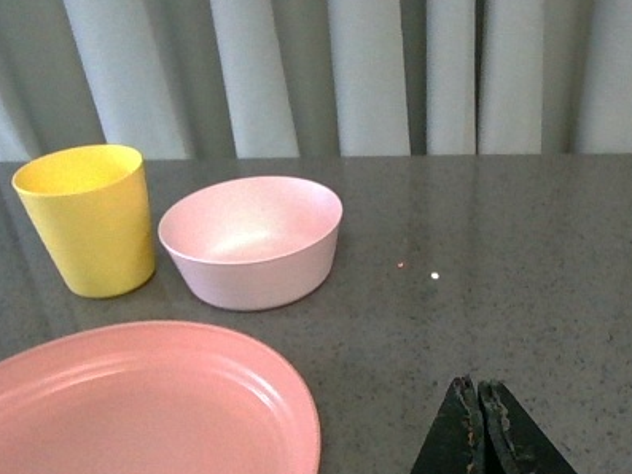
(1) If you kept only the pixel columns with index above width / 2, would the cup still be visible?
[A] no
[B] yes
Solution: [A] no
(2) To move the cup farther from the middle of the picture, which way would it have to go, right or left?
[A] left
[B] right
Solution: [A] left
